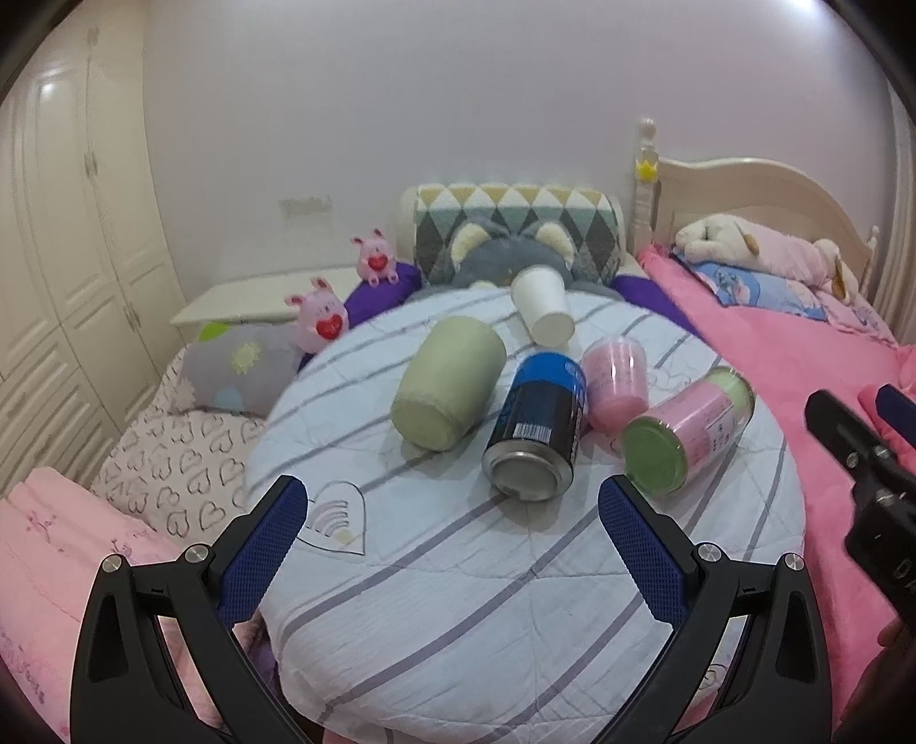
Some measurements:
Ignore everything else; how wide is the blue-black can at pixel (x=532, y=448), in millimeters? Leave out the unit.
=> 59
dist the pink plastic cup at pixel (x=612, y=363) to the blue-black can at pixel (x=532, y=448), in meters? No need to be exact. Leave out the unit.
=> 0.12
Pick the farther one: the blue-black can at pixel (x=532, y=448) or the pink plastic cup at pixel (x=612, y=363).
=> pink plastic cup
